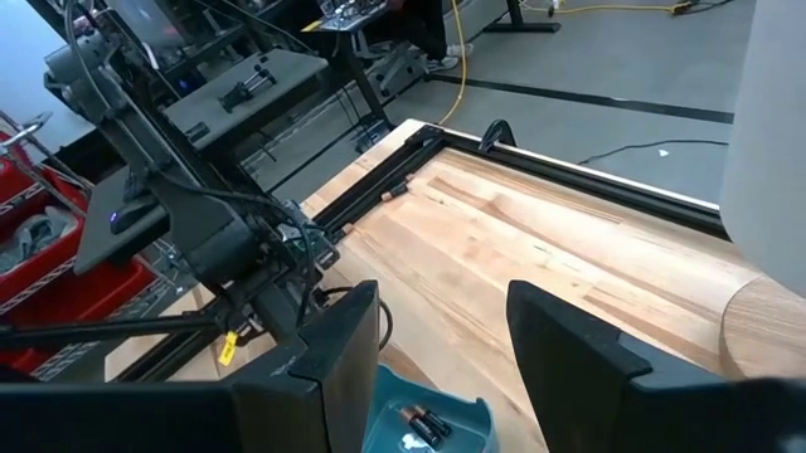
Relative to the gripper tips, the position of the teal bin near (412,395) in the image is lower.
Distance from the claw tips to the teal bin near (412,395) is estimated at 36.1 cm.
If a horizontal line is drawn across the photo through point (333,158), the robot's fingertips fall below it.
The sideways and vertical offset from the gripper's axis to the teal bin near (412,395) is 1.1 cm to the left and 26.4 cm down.
